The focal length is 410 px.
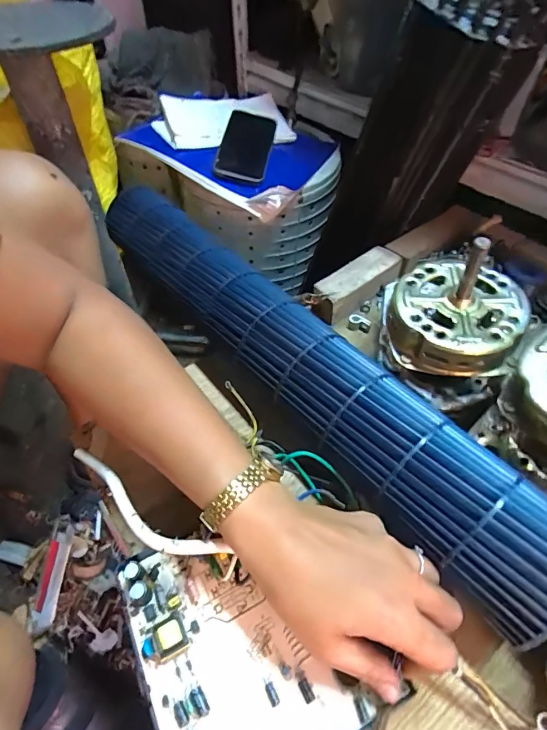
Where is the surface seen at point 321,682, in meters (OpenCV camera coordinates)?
(0.030, 0.202, 0.262)

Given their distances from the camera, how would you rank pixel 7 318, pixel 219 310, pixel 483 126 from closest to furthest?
pixel 7 318 < pixel 219 310 < pixel 483 126

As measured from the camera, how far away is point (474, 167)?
57.4 cm

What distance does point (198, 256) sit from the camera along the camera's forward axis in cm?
42.4

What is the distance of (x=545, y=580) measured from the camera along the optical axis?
0.759 ft

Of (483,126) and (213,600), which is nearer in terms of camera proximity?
(213,600)

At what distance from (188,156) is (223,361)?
369 mm

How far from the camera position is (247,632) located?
27.8 cm

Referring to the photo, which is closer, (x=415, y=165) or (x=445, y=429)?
(x=445, y=429)

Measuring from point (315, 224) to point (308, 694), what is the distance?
2.149ft

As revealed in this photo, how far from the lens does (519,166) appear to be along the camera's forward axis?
21.05 inches

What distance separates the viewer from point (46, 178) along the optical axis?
373 mm

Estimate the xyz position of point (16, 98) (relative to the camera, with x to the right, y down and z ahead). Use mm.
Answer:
(-310, -322, 496)

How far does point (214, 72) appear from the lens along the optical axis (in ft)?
2.786

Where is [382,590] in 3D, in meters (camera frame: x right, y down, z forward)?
(0.062, 0.128, 0.234)

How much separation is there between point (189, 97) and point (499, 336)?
2.333 ft

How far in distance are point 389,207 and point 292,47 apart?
1.451 ft

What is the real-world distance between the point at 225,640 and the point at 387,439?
17.4cm

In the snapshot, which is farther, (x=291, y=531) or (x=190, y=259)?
(x=190, y=259)

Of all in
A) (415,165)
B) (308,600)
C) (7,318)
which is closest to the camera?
(308,600)

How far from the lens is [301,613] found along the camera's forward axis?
0.769 ft

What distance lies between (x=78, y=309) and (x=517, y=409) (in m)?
0.333

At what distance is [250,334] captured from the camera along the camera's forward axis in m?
0.369
